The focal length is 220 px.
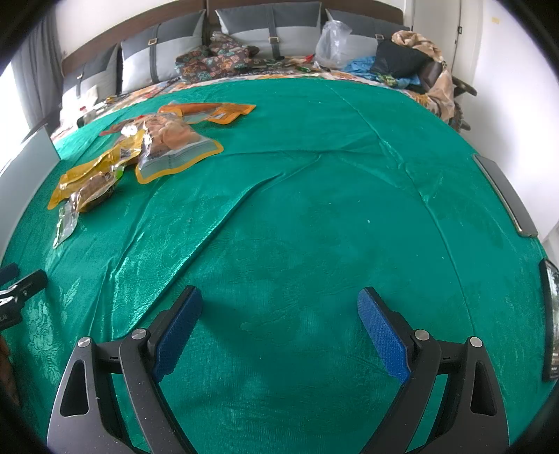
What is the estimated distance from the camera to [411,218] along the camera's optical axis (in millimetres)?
153

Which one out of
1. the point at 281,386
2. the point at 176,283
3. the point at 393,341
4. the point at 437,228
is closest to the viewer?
the point at 393,341

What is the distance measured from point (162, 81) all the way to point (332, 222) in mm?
1296

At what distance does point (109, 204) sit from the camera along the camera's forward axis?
171 mm

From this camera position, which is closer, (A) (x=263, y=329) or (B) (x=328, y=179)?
(A) (x=263, y=329)

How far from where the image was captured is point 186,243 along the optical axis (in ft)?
0.465

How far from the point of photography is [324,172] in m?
0.186

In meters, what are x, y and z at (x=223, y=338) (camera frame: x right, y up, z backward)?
(-0.029, -0.058, -0.104)

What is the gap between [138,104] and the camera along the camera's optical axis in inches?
15.64

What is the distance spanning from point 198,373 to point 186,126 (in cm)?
24.0

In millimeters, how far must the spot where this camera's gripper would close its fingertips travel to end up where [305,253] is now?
30

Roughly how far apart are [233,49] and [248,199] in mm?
1119

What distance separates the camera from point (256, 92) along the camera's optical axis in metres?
0.345

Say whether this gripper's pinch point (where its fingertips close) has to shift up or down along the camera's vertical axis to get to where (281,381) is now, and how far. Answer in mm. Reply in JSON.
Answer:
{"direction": "down", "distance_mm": 40}

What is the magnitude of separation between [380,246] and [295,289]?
0.223 feet

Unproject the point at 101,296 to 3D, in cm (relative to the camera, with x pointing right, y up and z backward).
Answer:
(-12.7, -4.7, -11.4)

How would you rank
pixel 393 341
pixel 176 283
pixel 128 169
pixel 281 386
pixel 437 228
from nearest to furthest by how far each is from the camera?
pixel 393 341
pixel 281 386
pixel 176 283
pixel 437 228
pixel 128 169

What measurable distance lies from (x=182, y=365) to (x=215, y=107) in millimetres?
325

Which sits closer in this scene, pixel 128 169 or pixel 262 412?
pixel 262 412

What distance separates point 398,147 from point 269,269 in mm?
222

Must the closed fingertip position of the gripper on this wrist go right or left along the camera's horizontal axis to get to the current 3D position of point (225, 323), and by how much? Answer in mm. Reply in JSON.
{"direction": "left", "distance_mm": 29}

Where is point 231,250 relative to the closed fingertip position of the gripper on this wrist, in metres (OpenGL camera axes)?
(-0.030, 0.024, -0.009)

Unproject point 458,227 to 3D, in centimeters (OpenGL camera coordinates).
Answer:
(16.8, 0.4, -14.7)

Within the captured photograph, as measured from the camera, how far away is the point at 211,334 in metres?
0.105

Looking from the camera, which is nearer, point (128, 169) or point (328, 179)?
point (328, 179)

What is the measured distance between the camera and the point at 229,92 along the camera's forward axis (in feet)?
1.155

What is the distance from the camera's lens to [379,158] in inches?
7.99
